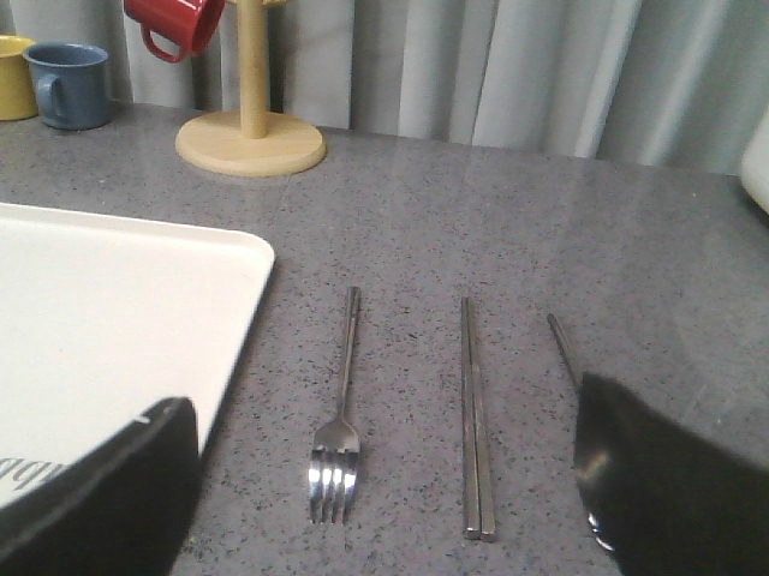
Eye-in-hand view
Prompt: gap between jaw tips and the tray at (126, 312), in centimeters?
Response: 31 centimetres

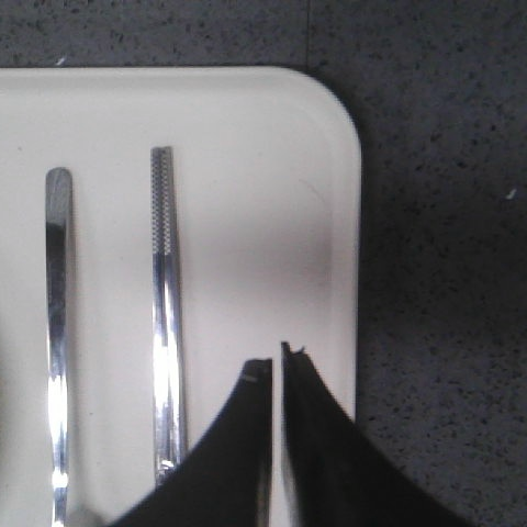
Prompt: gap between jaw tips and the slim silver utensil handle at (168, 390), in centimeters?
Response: 11 centimetres

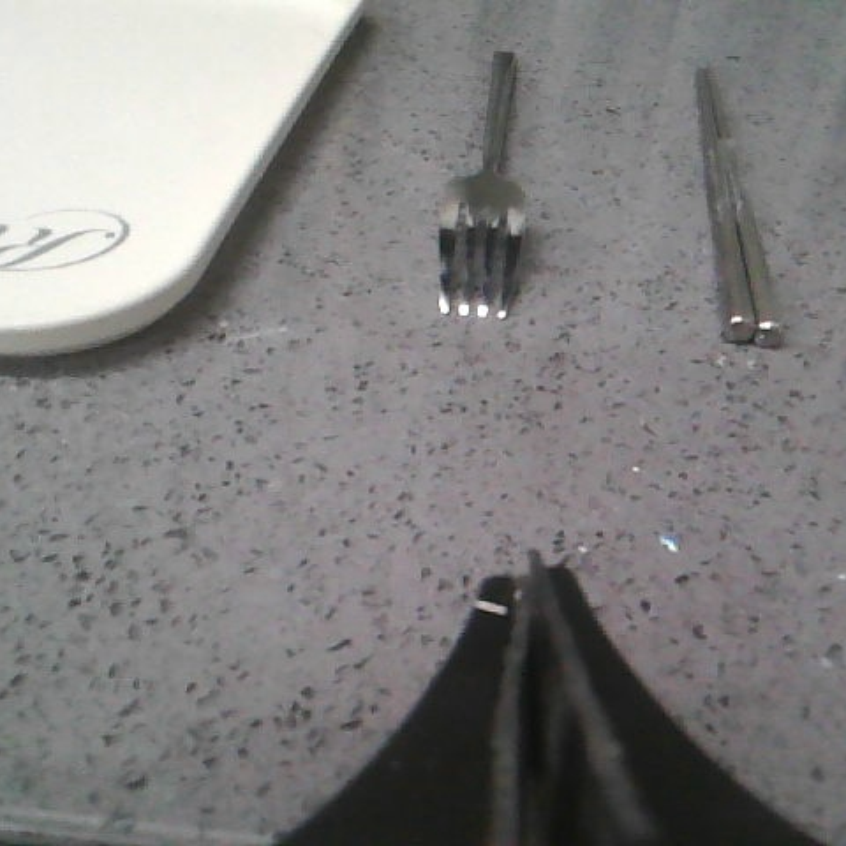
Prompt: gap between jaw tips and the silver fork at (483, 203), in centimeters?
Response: 14 centimetres

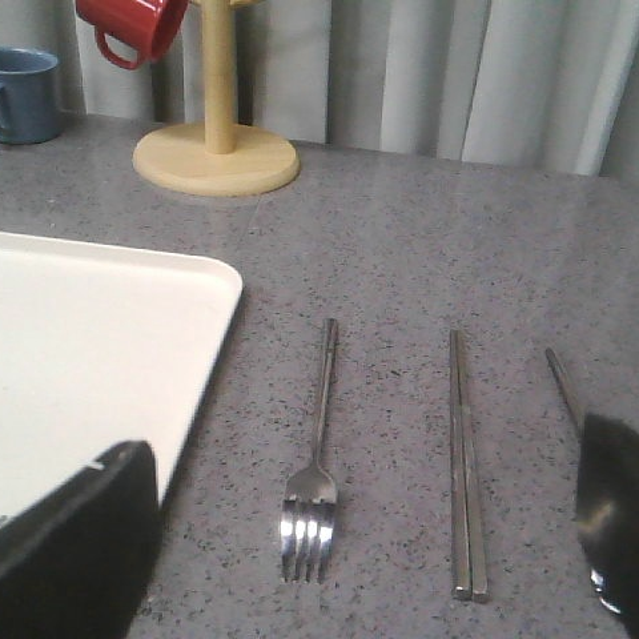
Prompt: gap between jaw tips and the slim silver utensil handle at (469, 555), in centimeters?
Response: 20 centimetres

